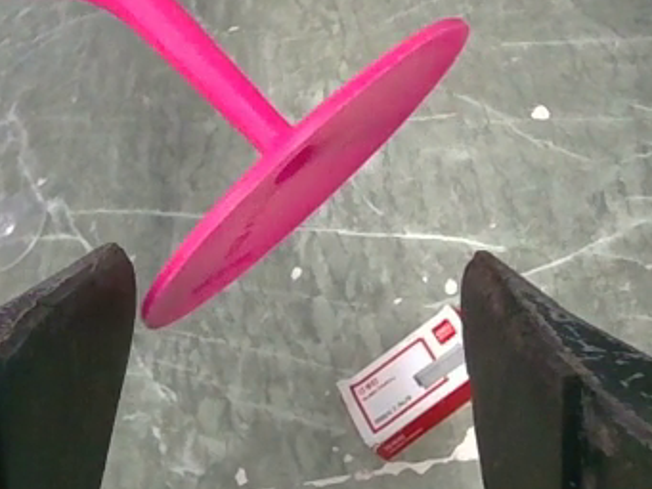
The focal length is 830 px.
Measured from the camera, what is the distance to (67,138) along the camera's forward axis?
641 mm

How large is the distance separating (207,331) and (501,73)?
0.223 meters

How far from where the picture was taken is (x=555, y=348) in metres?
0.099

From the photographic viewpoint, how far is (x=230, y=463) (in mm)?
433

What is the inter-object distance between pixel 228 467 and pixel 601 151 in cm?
24.6

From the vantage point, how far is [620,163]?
39.9 cm

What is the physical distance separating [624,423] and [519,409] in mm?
33

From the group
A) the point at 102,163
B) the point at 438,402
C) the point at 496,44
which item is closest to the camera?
the point at 438,402

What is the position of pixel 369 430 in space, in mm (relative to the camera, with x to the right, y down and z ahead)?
(20, 84, 384)

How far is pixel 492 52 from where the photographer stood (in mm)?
470

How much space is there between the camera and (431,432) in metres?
0.386

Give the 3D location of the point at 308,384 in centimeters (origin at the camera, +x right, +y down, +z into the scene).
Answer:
(-0.9, 7.1, 43.1)

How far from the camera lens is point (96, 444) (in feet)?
0.425

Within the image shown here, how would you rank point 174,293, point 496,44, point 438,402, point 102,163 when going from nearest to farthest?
point 174,293 < point 438,402 < point 496,44 < point 102,163

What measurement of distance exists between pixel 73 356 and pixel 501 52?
0.396 meters

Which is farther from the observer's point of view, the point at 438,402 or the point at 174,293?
the point at 438,402

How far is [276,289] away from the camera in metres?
0.469

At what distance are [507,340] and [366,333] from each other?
0.313m

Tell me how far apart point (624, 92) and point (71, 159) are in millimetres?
406

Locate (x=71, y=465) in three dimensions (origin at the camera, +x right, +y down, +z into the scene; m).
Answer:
(-0.036, 0.031, 0.118)

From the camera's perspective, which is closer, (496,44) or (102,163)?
(496,44)

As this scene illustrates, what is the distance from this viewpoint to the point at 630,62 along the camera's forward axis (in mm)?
422
